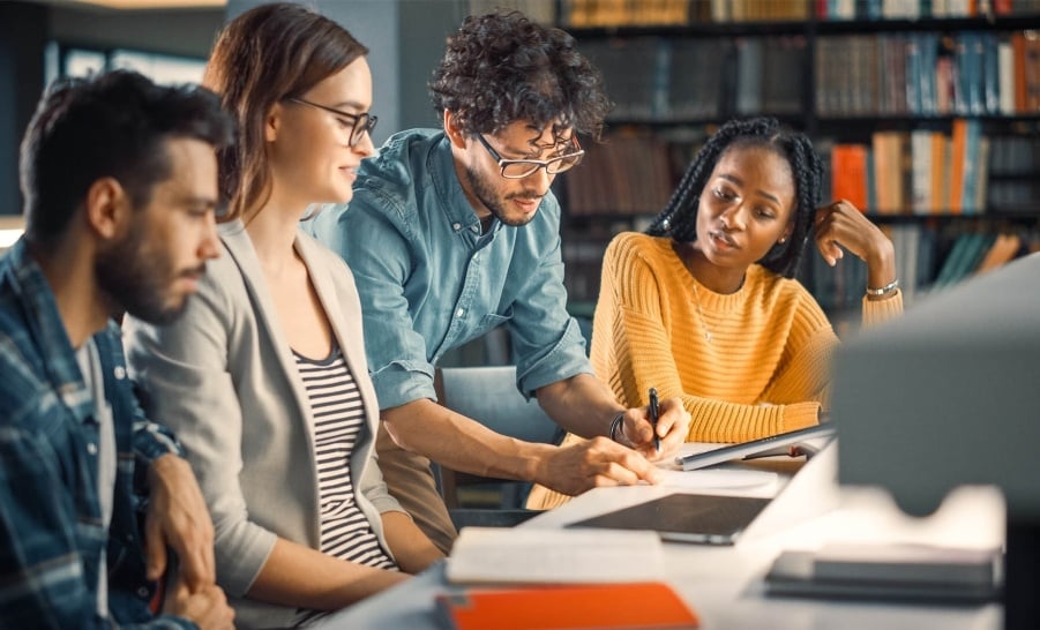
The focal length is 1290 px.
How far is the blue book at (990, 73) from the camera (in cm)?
428.5
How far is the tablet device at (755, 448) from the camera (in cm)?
192.0
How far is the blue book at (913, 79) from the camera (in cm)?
433.2
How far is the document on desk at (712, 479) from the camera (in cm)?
182.1
